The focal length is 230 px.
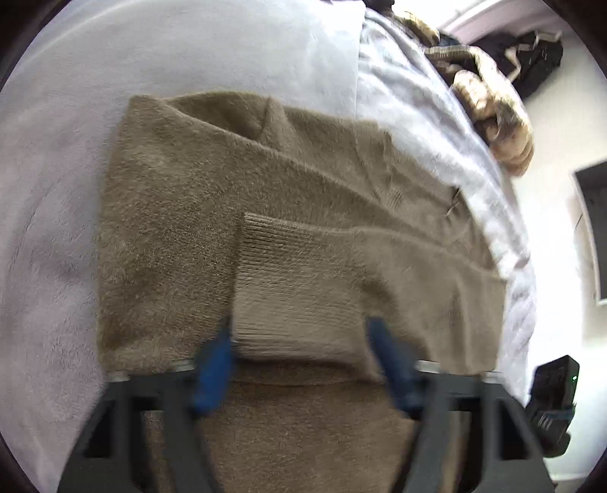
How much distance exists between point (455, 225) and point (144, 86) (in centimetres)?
30.5

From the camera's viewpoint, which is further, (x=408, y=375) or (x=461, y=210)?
(x=461, y=210)

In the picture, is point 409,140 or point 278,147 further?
point 409,140

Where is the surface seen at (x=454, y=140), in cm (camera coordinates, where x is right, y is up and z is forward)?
(24.4, 18.8, 28.9)

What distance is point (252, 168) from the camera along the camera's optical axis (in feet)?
0.407

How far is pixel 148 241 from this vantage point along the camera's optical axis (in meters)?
0.093

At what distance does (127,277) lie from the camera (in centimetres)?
8.6

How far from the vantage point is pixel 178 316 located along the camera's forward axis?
0.096 metres

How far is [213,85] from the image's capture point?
120mm

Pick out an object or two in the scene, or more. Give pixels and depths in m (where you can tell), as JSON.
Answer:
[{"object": "striped beige garment", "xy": [493, 110]}, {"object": "fuzzy tan sweater", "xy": [182, 212], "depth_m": 0.103}, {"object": "pale lavender bed cover", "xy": [57, 190]}]

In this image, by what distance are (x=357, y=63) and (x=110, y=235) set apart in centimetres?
31.4

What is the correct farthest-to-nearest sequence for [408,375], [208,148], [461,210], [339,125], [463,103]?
[463,103] → [461,210] → [339,125] → [208,148] → [408,375]

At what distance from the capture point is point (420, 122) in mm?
243

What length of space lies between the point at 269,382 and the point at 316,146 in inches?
5.93

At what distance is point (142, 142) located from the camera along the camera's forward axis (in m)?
0.091

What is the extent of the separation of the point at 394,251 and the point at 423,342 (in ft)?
0.264

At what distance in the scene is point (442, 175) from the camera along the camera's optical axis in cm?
22.7

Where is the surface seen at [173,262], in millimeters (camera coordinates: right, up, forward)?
(-62, -3, 99)
